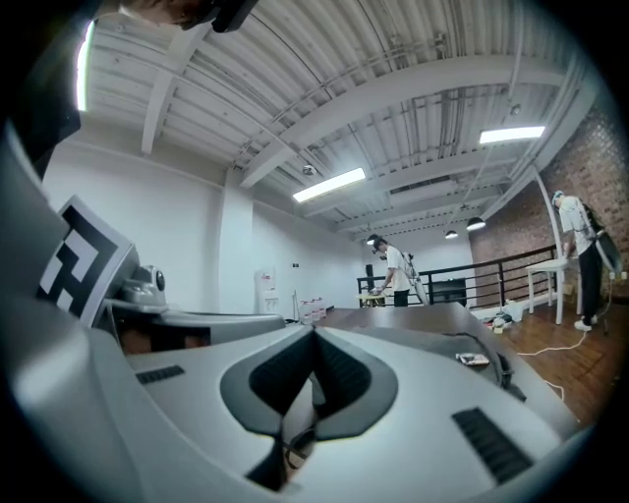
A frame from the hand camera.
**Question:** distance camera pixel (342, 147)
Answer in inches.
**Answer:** Looks like 88 in.

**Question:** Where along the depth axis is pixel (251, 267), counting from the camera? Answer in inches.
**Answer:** Roughly 100 in from the viewpoint.

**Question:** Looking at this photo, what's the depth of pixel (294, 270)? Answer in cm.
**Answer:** About 365 cm from the camera.

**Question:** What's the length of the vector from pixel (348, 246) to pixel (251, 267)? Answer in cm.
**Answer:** Looks like 452 cm.

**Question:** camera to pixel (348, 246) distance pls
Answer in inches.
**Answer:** It's about 244 in away.

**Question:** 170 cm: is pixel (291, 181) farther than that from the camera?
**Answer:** yes

